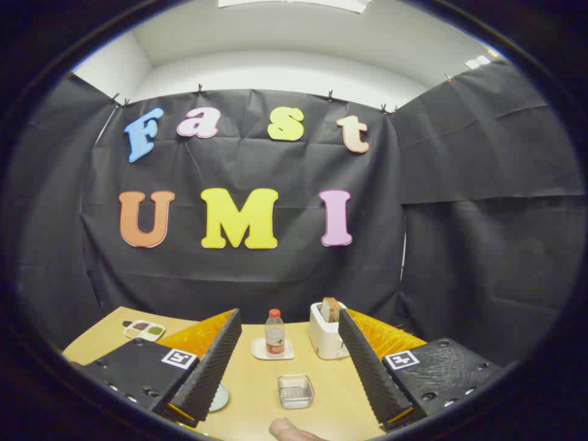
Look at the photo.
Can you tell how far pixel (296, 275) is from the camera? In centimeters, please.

Around 87.9cm.

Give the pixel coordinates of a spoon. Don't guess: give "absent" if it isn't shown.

absent

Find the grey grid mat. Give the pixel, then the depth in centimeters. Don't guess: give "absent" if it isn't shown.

absent

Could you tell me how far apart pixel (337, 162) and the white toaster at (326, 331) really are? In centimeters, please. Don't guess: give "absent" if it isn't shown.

Around 86.4cm.

